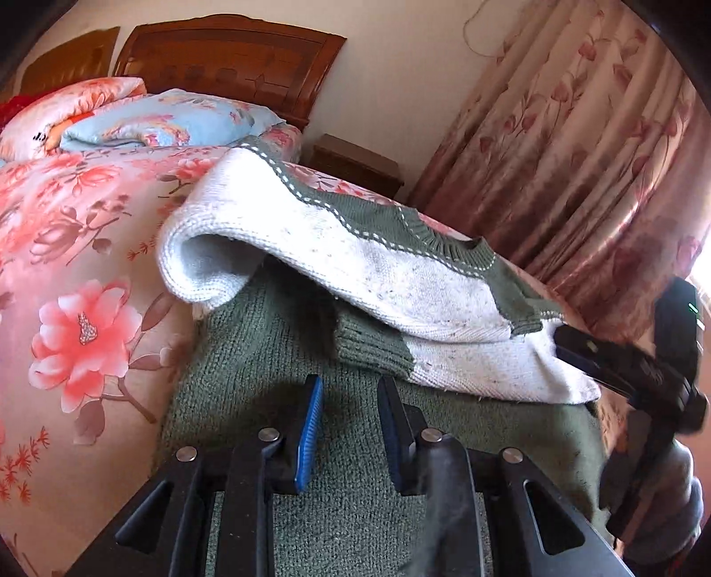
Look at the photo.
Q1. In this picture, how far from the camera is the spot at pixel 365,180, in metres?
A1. The camera is 1.242 m from the spot at pixel 365,180.

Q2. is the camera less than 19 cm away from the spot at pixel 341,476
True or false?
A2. true

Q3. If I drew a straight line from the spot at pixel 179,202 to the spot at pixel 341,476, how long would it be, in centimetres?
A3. The distance is about 23.4 cm.

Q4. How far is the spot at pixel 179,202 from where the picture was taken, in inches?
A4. 7.5 in or so.

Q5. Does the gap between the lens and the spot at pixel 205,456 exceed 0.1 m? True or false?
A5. false

